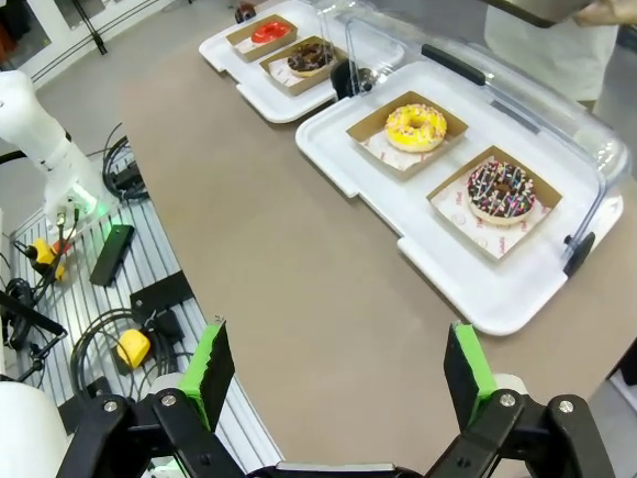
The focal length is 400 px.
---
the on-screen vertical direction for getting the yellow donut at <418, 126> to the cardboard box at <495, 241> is down
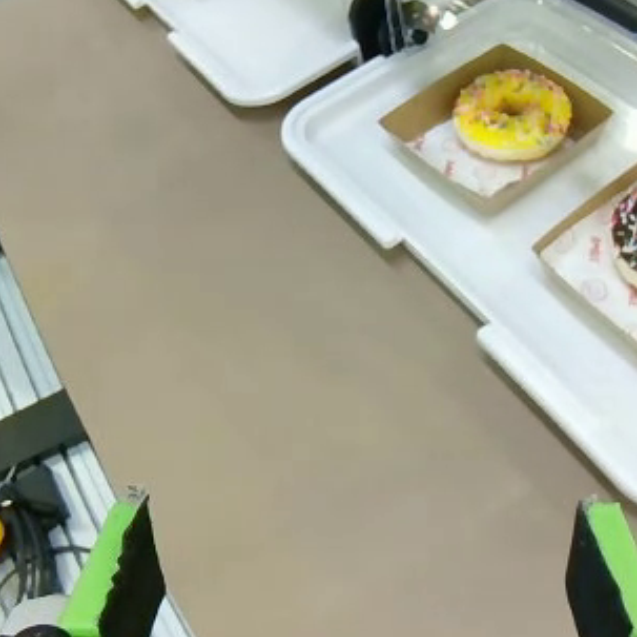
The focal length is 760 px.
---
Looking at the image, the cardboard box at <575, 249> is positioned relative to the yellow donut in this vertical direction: down.
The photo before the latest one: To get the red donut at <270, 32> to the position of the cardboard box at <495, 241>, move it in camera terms 34.0 cm right, 46.5 cm down and 37.6 cm back.
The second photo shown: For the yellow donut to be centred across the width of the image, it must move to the left.
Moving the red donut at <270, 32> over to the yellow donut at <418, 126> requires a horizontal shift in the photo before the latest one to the right.
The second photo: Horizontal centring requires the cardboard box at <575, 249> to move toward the left.
